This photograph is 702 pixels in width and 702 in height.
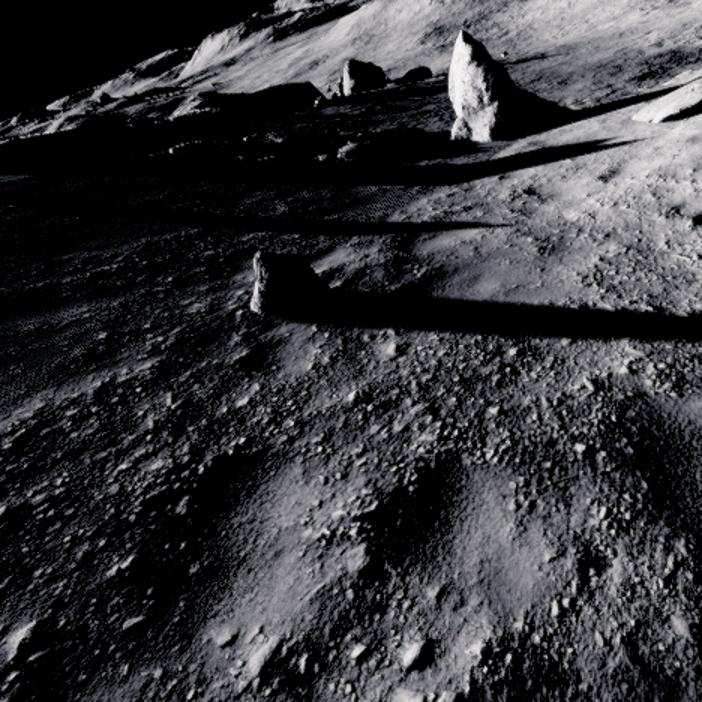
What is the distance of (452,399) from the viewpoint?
2.83 m

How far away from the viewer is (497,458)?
236cm

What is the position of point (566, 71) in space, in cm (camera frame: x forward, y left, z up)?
(2409, -1167, 1519)

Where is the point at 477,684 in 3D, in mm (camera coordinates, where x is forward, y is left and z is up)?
(1561, -413, -1062)

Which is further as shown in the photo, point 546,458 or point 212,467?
point 212,467

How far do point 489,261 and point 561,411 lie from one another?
7.77 feet

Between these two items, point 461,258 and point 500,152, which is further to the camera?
point 500,152

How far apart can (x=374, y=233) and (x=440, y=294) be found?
247 cm

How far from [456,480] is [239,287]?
3.64m

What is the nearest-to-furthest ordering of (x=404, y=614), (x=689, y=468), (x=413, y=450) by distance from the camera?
1. (x=404, y=614)
2. (x=689, y=468)
3. (x=413, y=450)

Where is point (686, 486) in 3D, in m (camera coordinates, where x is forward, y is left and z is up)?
(1.96, -1.45, -0.58)

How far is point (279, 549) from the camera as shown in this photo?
2.19 meters

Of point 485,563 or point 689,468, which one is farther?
point 689,468

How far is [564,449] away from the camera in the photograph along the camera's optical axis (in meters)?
2.31

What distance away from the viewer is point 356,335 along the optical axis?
12.4 ft

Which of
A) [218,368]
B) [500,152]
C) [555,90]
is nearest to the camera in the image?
[218,368]

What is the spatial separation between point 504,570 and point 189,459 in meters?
1.82

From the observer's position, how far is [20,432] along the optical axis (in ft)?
10.9

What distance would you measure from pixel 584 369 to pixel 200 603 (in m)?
2.33

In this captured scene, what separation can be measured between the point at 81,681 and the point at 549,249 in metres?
4.51

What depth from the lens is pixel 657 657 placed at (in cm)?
148

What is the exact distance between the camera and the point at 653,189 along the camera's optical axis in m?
4.93

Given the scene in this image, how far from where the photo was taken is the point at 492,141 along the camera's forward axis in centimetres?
1177
